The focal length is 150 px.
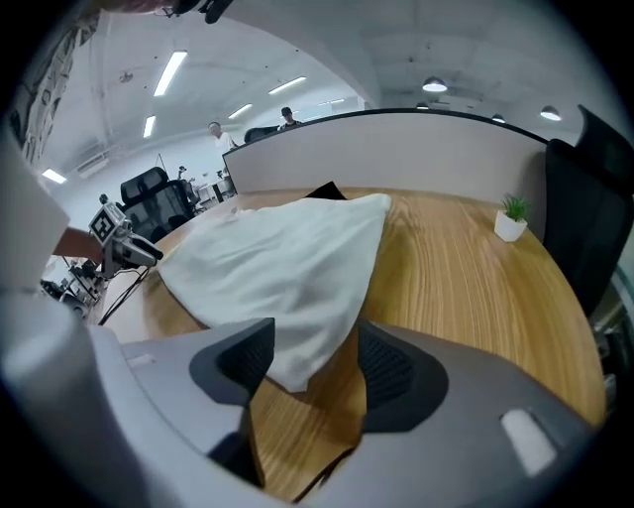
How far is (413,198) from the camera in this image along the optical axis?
36.1 centimetres

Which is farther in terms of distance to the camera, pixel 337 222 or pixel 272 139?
pixel 272 139

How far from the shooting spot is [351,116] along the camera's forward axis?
14.70 inches

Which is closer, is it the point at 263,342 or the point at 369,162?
the point at 263,342

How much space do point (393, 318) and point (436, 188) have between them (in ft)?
1.502

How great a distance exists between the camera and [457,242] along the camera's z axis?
0.204 meters

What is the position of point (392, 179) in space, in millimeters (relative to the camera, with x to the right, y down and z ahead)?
(245, -230, 430)

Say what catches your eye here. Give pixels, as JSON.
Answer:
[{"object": "shirt", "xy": [287, 258]}]

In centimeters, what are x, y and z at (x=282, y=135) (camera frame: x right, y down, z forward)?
(-13.6, -45.6, 50.5)

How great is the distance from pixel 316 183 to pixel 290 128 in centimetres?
23.8

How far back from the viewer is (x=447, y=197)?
340 millimetres

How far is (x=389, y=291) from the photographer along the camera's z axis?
17.0cm

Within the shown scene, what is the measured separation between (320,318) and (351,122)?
0.539 meters

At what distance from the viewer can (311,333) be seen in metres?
0.125

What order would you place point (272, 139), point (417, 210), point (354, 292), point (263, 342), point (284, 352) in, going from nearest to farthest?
point (263, 342) → point (284, 352) → point (354, 292) → point (417, 210) → point (272, 139)

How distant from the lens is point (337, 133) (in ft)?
1.387

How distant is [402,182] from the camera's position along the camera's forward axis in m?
0.420

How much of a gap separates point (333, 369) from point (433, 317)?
0.115 metres
